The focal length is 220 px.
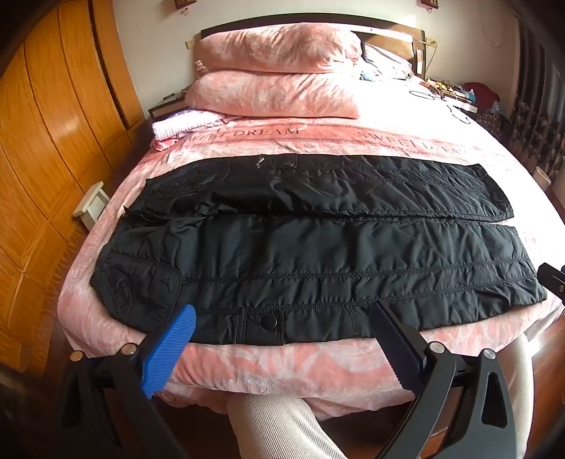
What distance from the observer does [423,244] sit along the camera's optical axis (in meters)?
0.293

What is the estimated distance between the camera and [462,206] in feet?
1.076

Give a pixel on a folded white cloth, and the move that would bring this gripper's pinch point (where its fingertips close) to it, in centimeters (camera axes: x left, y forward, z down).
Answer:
(184, 125), offset (35.3, 51.6, -44.7)

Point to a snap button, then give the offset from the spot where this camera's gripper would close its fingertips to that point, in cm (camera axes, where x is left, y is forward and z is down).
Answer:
[270, 321], offset (1.3, 11.7, 6.4)

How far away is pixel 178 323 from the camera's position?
3.45 inches

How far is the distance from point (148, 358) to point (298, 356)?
204 mm

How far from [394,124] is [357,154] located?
0.316 m

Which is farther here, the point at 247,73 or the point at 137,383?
the point at 247,73

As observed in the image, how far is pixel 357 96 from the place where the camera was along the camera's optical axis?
0.575 meters

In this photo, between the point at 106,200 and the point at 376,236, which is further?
the point at 106,200

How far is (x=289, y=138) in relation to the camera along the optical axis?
1.821 feet

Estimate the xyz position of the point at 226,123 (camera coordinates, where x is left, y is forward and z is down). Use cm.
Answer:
(20.1, 69.0, -42.6)

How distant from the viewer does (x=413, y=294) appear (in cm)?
25.0

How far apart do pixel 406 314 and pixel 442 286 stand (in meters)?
0.081

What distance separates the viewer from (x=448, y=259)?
0.271 meters

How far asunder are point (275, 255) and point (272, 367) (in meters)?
0.153

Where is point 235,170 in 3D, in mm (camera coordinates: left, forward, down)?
(101, 447, -150)

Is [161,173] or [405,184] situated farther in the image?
[161,173]

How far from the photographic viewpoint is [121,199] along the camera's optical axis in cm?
51.9
